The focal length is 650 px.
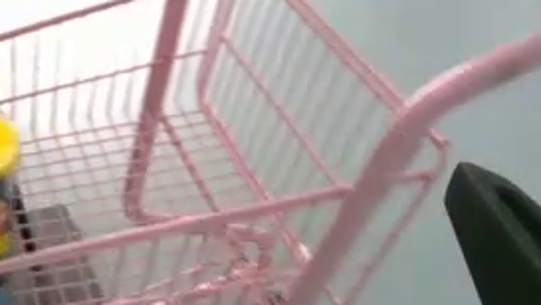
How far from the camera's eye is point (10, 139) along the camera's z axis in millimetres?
437

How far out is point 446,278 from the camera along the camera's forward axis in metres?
1.488

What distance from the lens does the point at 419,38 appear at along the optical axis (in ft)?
7.486

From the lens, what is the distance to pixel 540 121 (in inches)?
77.40

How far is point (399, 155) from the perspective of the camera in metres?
0.491

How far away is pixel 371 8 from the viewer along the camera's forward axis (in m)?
2.392

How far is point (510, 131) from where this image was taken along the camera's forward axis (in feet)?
6.294

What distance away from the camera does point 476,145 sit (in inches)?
73.36
